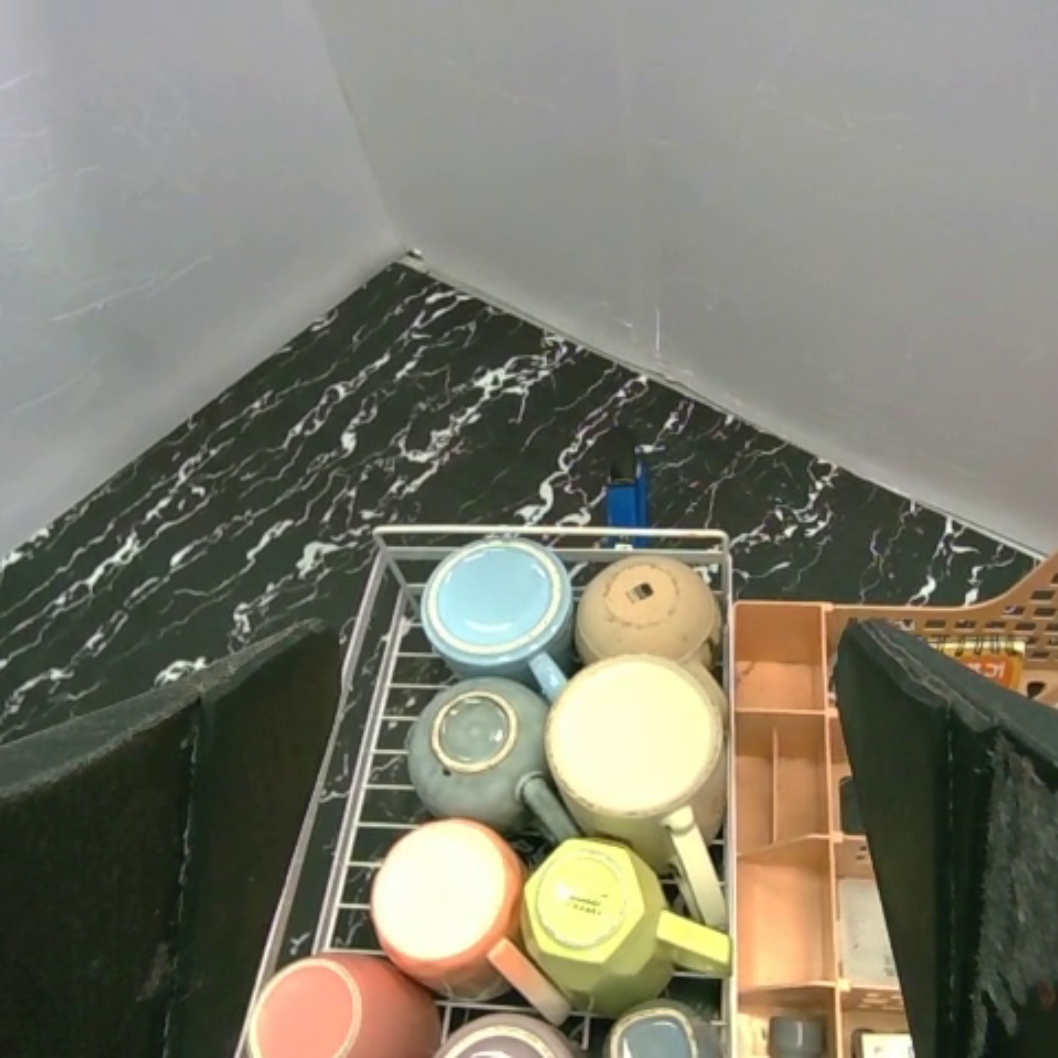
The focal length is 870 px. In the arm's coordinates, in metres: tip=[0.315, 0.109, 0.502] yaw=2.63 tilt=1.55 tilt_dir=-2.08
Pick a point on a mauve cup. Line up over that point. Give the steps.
Mauve cup: at (338, 1003)
Spot straight below the gripper: (681, 1012)
Offset right in the picture ~ -0.171 m
Offset up in the picture ~ 0.006 m
Picture right, in the arm's axes = (cos(yaw), sin(yaw)) = (cos(2.63), sin(2.63)) = (-0.872, 0.490)
Picture up, in the arm's axes = (-sin(yaw), cos(yaw)) = (-0.490, -0.872)
Move = offset right * picture right + offset up * picture up = -0.171 * (-0.872, 0.490) + 0.006 * (-0.490, -0.872) = (0.146, -0.089) m
Target = tip + move = (0.315, 0.109) + (0.146, -0.089) = (0.461, 0.020) m
Distance to move = sqrt(0.146**2 + (-0.089)**2) = 0.171 m
Lined up before moving (within 0.02 m)? 0.171 >= 0.02, so no
